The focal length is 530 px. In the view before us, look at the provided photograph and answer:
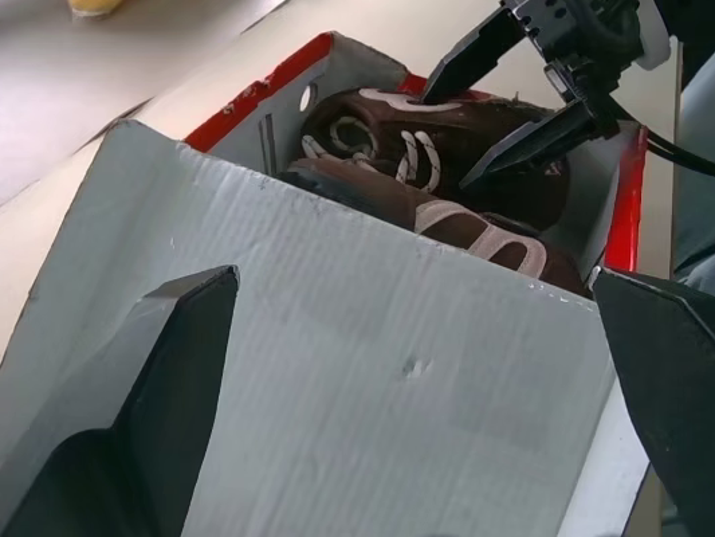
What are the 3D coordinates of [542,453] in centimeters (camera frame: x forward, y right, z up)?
(14.8, 5.2, -5.2)

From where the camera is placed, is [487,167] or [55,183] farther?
[55,183]

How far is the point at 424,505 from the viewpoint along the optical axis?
0.491ft

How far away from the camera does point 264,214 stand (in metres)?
0.17

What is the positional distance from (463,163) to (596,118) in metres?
0.06

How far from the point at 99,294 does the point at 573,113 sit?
0.20m

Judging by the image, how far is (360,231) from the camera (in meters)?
0.17

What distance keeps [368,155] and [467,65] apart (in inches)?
3.10

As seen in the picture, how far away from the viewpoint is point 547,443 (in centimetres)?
14.8

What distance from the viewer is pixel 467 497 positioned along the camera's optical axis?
5.84 inches

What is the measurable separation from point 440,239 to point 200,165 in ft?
0.29

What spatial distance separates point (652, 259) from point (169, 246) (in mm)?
271

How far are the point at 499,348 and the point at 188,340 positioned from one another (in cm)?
10.2

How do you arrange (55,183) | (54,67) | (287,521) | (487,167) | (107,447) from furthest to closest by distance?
(54,67), (55,183), (487,167), (287,521), (107,447)

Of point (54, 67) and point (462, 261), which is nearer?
point (462, 261)

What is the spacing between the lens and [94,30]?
418 mm

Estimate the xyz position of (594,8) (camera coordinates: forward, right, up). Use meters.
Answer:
(0.206, 0.095, 0.105)

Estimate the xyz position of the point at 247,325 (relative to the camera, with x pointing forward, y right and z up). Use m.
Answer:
(0.168, -0.035, -0.018)

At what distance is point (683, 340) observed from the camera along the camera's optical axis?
0.245 ft

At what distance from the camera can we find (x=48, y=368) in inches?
6.65

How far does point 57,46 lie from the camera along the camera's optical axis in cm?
39.8

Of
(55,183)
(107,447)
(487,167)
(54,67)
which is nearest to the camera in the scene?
(107,447)
